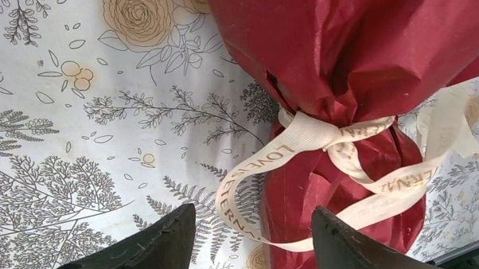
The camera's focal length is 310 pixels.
left or right: gripper position relative to the cream ribbon at 402,187 in the image?
Answer:
left
With the red paper at 348,49 held still, would the gripper need to move right to line up with it?
Answer:
yes
For the cream ribbon at 402,187 to reach the red paper at 348,49, which depth direction relative to the camera is needed: farther or closer?
Answer:
closer
Vertically in the frame, which direction is the red paper at 348,49 from the cream ribbon at 402,187: down or up?
Answer:
up
